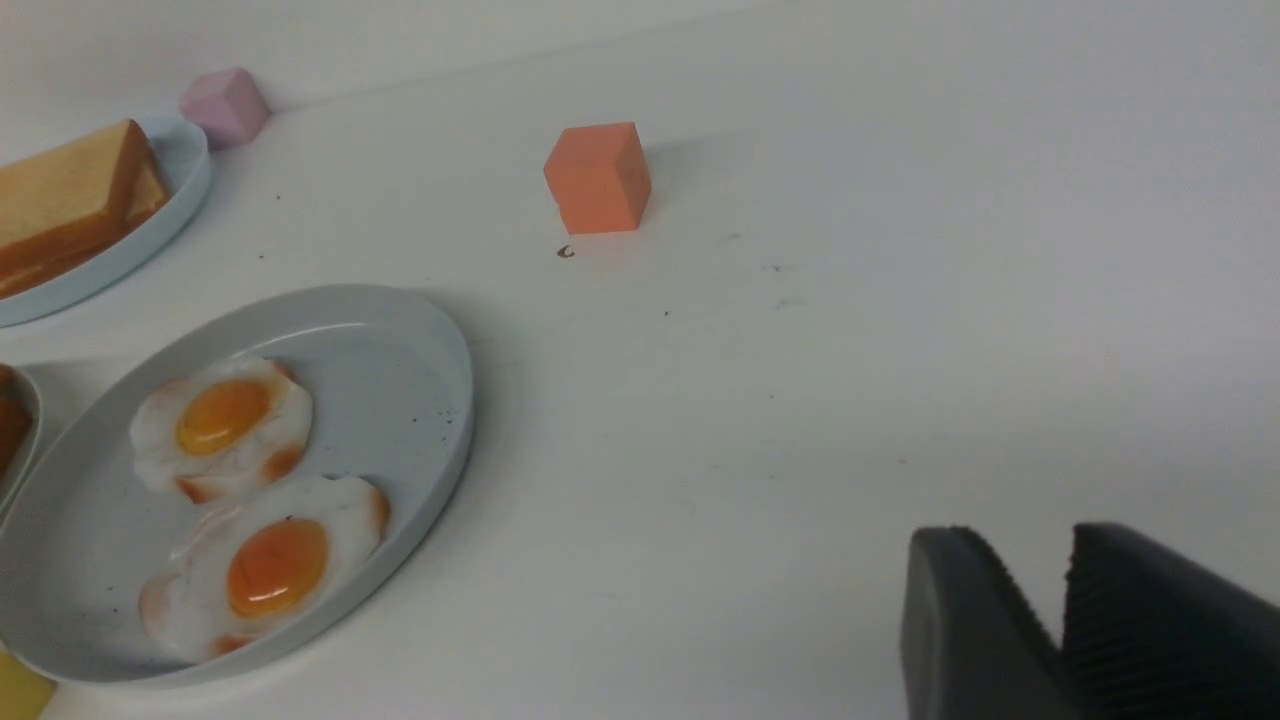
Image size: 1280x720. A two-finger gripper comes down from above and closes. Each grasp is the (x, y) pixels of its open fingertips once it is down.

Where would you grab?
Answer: [[530, 240], [669, 150]]

